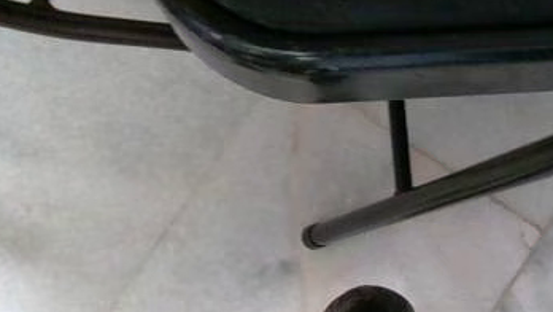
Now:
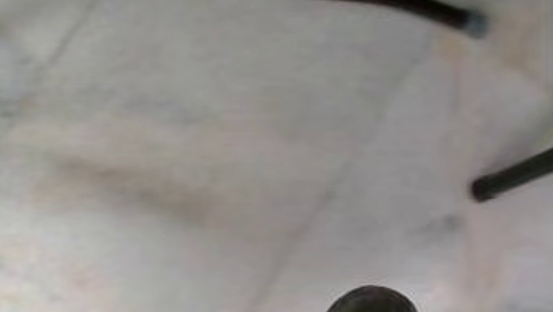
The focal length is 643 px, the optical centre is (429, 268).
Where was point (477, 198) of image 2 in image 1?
[312, 244]
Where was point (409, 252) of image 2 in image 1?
[243, 294]
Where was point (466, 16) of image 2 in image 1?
hidden
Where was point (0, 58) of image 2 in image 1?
out of view
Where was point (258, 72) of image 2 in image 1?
[94, 109]
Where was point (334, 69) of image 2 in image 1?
[172, 109]
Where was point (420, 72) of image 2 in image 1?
[258, 115]
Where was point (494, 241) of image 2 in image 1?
[329, 286]
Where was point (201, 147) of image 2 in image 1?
[33, 183]
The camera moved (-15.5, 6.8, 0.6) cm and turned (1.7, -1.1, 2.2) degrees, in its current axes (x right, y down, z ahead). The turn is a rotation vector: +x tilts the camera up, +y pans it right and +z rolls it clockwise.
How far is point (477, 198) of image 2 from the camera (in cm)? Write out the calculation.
Same point in image 1: (312, 244)
Lens distortion: small
Corrected for the turn = (312, 244) rotated by (-1.7, 1.1, -2.2) degrees = (324, 267)
Parallax in x = 324 - 477 = -153 px
Pixels from centre = 324 - 429 = -105 px
Depth = (focal length * move right - pixels from centre * move ahead) / parallax = (643 * (-15.5) - (-105) * 0.6) / (-153) = (-9966.5 - (-63)) / (-153) = -9903.5 / (-153) = 64.7 cm
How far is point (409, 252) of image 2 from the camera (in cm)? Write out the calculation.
Same point in image 1: (243, 294)
Lens distortion: small
Corrected for the turn = (243, 294) rotated by (-1.7, 1.1, -2.2) degrees = (257, 320)
Parallax in x = 257 - 409 = -152 px
Pixels from centre = 257 - 429 = -172 px
Depth = (focal length * move right - pixels from centre * move ahead) / parallax = (643 * (-15.5) - (-172) * 0.6) / (-152) = (-9966.5 - (-103.2)) / (-152) = -9863.3 / (-152) = 64.9 cm
